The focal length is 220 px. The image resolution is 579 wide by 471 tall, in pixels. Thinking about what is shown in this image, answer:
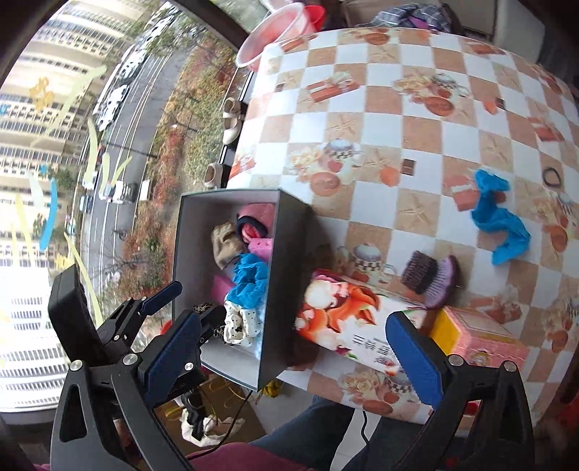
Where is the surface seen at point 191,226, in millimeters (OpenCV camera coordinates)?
(-185, -39, 379)

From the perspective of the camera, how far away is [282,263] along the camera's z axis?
0.288 m

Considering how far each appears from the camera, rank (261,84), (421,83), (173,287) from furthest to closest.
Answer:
(261,84)
(421,83)
(173,287)

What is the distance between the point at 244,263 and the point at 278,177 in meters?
0.160

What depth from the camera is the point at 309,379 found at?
1.101 feet

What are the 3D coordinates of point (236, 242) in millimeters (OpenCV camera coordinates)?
(-93, -8, 367)

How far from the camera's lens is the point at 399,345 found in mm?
90

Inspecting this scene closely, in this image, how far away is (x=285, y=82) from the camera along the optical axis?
375 mm

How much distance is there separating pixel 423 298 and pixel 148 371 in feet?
0.928

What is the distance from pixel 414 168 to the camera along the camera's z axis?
0.903 feet

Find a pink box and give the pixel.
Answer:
(485, 337)

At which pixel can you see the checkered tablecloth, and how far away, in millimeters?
[380,109], 295 millimeters

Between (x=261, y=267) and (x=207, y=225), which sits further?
(x=207, y=225)

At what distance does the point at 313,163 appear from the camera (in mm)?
349

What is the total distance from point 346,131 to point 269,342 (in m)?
0.342

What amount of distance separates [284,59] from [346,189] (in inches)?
14.20

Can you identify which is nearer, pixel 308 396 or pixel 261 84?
pixel 261 84

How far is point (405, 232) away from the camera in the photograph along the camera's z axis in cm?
28.3

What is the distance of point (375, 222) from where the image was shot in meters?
0.303
